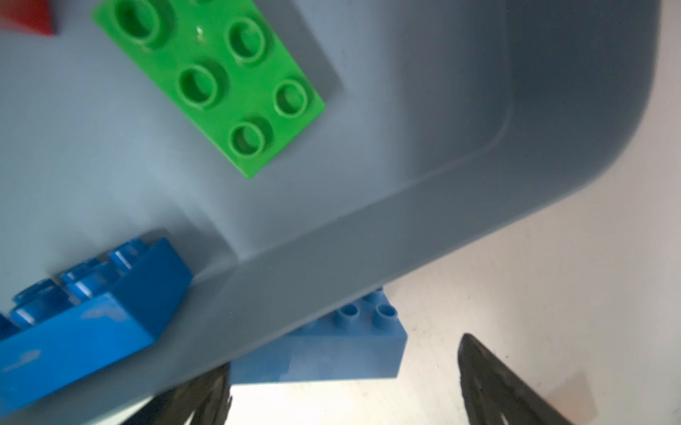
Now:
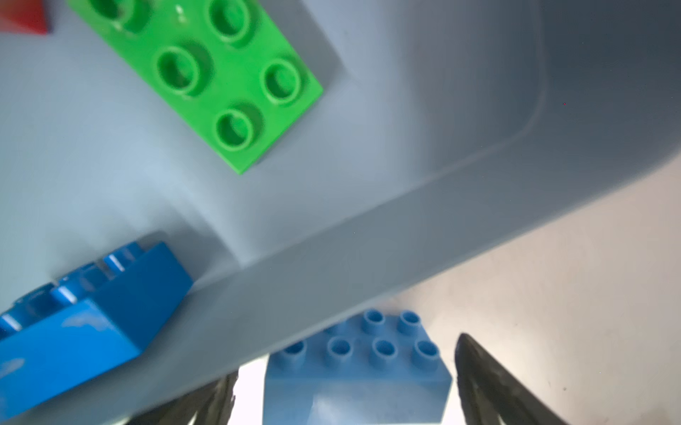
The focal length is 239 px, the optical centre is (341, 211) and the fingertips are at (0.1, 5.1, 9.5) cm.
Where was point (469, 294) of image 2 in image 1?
[430, 271]
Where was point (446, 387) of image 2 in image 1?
[402, 345]
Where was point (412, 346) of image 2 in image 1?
[374, 309]
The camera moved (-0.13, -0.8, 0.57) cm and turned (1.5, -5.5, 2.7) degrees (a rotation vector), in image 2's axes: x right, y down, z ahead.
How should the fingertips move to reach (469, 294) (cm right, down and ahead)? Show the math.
In image 1: (430, 271)
Lens distortion: small
Without the rotation = (430, 271) rotated by (-1.5, 5.5, -2.7) degrees = (461, 275)
Shift in y = 275 − 294 = -19 px
Pixels from centre = 275 − 211 = 64 px
Depth = (focal length × move down − pixels from centre × move ahead) ÷ shift = (239 × (-0.8) − 64 × 0.57) ÷ (-19) = (-191.2 − 36.48) ÷ (-19) = -227.68 ÷ (-19) = 12.0 cm
Right of the camera ≈ 6.4 cm
Down from the camera ≈ 3.9 cm
From the fingertips = (right, down, depth) − fingertips = (6.4, 3.9, 12.0) − (0.1, 5.1, 9.5) = (6.3, -1.2, 2.5) cm
Between the fingers? no
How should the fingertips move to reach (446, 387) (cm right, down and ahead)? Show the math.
In image 1: (402, 345)
Lens distortion: small
Without the rotation = (402, 345) rotated by (-1.5, 5.5, -2.7) degrees = (435, 354)
Shift in y = 354 − 387 = -33 px
Pixels from centre = 354 − 211 = 143 px
Depth = (focal length × move down − pixels from centre × move ahead) ÷ shift = (239 × (-0.8) − 143 × 0.57) ÷ (-33) = (-191.2 − 81.51) ÷ (-33) = -272.71 ÷ (-33) = 8.3 cm
Right of the camera ≈ 3.6 cm
Down from the camera ≈ 5.7 cm
From the fingertips = (right, down, depth) − fingertips = (3.6, 5.7, 8.3) − (0.1, 5.1, 9.5) = (3.5, 0.6, -1.2) cm
Between the fingers? maybe
